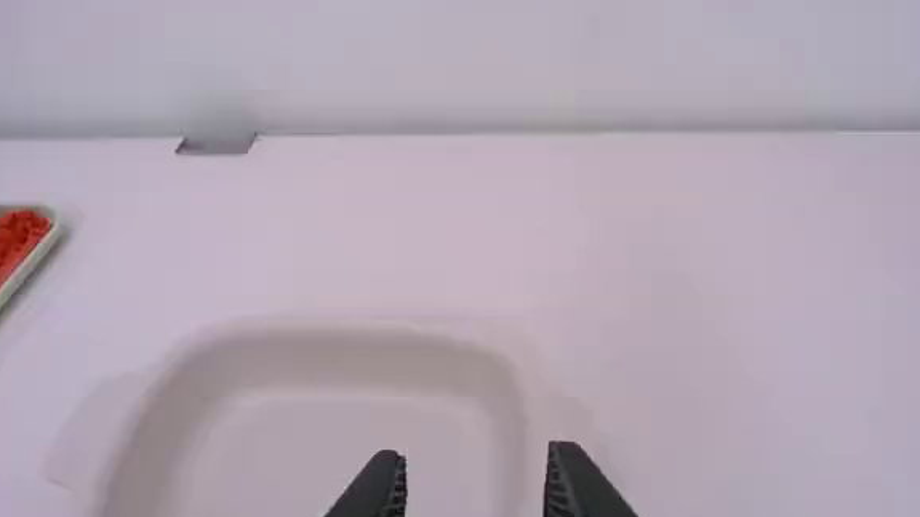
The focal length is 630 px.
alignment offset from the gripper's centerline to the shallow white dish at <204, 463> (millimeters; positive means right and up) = -137, -159
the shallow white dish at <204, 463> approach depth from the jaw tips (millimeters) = 163
